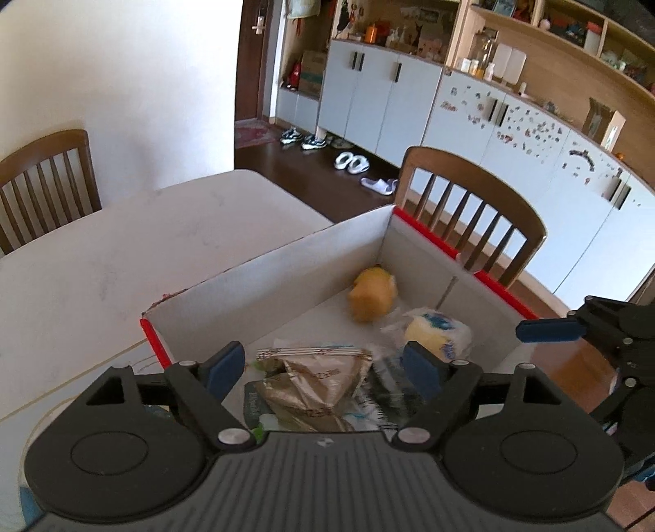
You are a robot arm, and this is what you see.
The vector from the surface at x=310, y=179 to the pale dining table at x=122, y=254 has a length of 1.878 meters.
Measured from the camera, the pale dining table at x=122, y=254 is 0.364 meters away.
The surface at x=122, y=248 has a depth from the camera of 0.371 meters.
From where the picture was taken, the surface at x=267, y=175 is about 2.081 meters away.
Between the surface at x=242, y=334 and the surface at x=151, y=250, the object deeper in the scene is the surface at x=151, y=250.
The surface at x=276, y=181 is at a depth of 2.042 meters.
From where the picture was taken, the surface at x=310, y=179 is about 2.123 meters away.
